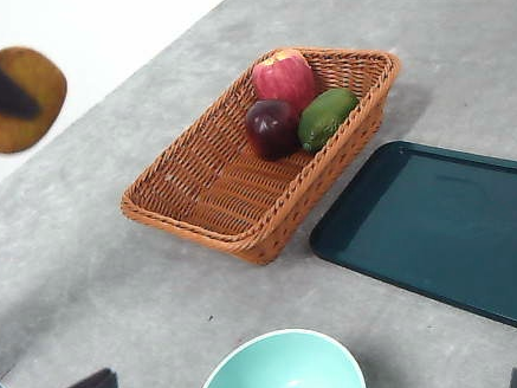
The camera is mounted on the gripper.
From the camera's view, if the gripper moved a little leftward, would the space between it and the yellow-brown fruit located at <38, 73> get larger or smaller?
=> Smaller.
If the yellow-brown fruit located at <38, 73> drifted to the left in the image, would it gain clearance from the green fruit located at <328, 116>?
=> Yes.
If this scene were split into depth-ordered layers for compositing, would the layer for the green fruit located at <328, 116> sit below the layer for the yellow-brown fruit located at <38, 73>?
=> Yes.
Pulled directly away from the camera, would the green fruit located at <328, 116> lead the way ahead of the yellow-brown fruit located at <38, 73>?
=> Yes.
